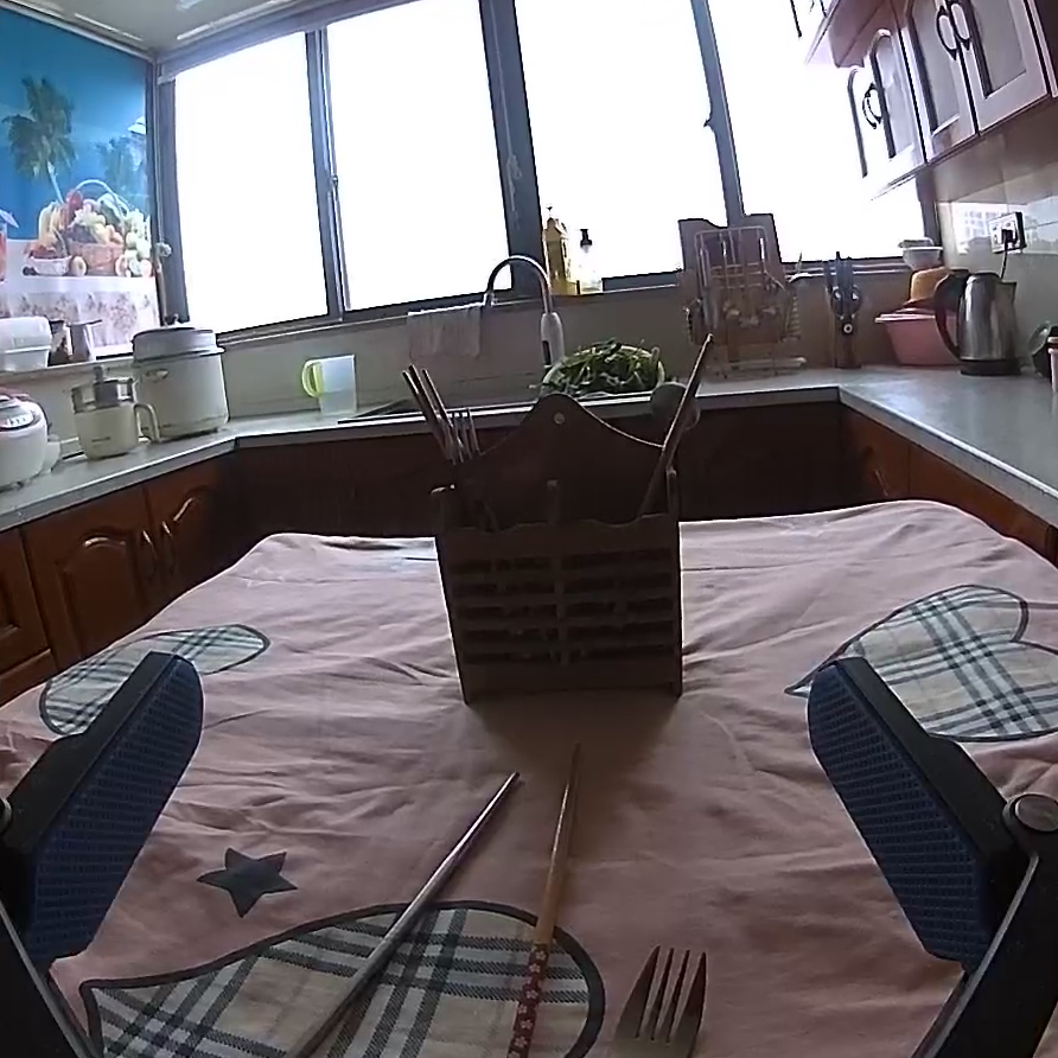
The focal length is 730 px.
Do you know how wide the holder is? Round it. roughly 6 inches
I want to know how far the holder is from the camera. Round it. 17 inches or so.
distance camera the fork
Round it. Looks like 7 inches.
